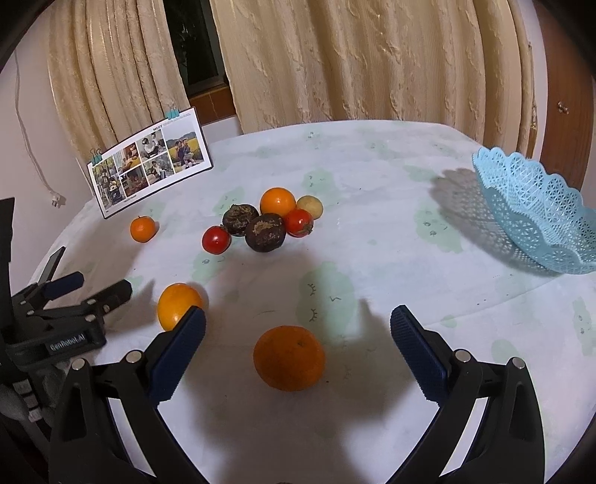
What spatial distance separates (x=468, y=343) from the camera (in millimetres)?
110

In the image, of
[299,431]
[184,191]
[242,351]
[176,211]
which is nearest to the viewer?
[299,431]

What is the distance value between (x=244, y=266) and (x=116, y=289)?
11.7 cm

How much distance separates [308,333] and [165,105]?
2.577 ft

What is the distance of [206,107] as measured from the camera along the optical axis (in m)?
0.670

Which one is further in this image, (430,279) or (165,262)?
(165,262)

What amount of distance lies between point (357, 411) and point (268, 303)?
0.332 ft

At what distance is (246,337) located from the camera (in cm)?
15.0

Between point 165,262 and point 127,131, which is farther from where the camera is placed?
point 127,131

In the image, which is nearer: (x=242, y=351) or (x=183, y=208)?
(x=242, y=351)

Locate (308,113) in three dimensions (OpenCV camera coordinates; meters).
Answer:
(0.037, -0.381, 0.588)

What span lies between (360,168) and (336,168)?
3.5 centimetres

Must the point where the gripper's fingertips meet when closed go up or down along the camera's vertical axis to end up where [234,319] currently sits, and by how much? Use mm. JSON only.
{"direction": "down", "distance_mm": 21}

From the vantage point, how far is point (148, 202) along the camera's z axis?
0.382 meters

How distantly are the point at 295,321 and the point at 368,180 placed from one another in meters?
0.211

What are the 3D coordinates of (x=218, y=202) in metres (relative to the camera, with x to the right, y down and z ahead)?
(-0.110, -0.060, 0.309)

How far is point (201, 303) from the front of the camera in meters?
0.162

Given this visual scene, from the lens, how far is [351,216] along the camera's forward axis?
230 millimetres

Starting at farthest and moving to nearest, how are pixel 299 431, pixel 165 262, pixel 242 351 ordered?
1. pixel 165 262
2. pixel 242 351
3. pixel 299 431

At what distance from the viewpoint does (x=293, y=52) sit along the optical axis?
0.455 m

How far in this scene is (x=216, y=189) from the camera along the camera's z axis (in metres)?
0.346

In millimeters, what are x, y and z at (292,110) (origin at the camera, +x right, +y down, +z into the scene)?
(-11, -408, 609)

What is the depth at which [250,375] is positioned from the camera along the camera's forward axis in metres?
0.128

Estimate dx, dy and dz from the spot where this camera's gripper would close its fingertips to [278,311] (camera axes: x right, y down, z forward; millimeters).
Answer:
(-14, 12, 33)

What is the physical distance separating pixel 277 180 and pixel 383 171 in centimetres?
15.3

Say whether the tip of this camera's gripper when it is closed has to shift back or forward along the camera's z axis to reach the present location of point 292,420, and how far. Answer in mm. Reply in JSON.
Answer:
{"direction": "back", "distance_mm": 27}

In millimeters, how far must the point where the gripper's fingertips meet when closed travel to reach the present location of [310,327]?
29
